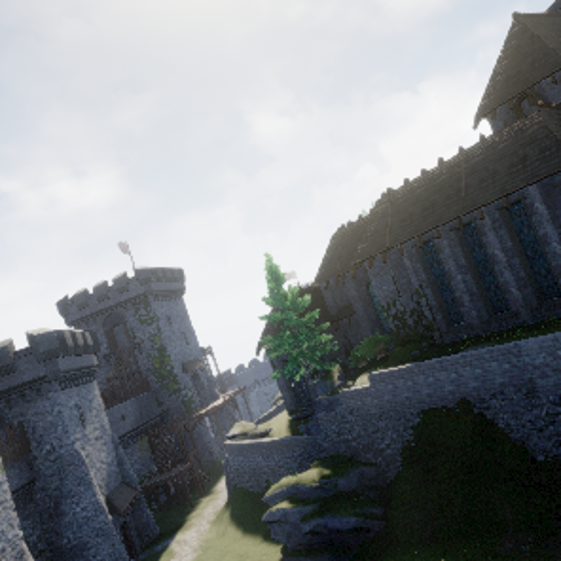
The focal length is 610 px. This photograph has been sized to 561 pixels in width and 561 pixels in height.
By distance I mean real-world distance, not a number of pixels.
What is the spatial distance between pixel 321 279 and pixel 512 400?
22114mm

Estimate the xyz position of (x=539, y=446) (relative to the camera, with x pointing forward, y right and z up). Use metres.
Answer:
(24.19, 10.31, -6.50)

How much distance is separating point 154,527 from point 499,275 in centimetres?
3472

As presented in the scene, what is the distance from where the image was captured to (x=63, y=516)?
41.0 m

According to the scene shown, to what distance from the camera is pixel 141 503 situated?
165ft

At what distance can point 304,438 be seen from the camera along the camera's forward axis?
39.4 meters

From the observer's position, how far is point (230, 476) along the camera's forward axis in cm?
4877

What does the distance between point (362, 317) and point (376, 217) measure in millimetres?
9140

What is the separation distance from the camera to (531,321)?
92.6 feet

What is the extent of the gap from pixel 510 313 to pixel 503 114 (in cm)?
1424

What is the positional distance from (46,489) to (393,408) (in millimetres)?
23996

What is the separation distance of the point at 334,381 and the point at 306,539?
920 cm

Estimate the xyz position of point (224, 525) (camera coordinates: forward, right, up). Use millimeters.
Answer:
(44367, -3741, -16966)

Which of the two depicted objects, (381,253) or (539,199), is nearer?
(539,199)

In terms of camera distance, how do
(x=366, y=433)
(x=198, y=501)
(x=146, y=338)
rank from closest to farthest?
(x=366, y=433) < (x=198, y=501) < (x=146, y=338)

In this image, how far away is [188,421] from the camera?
212ft

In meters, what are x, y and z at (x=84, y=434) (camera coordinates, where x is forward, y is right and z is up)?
(44.41, -13.58, -10.63)

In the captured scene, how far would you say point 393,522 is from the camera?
29916 mm

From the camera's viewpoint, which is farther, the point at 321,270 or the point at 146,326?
the point at 146,326

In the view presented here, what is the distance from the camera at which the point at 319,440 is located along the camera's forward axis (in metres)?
37.6

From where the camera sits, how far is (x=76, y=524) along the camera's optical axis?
40.7 meters

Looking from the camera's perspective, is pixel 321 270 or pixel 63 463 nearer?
pixel 63 463

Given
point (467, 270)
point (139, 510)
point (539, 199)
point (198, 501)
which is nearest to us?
point (539, 199)
